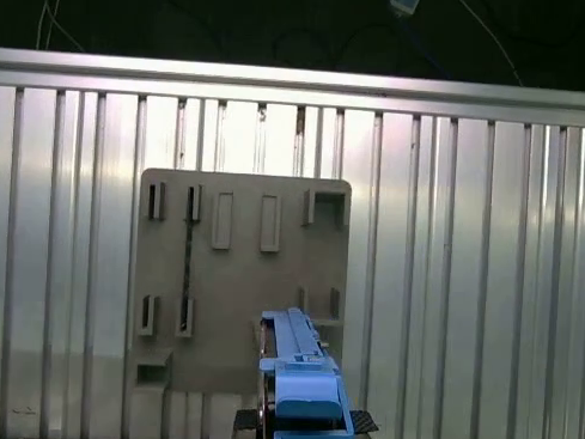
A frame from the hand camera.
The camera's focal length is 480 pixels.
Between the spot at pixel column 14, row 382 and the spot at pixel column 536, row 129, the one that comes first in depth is the spot at pixel column 14, row 382.
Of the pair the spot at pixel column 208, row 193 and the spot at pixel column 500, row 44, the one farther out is the spot at pixel column 500, row 44.
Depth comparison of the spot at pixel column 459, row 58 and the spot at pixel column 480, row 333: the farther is the spot at pixel column 459, row 58.
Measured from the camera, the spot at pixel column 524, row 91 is 51 centimetres away.
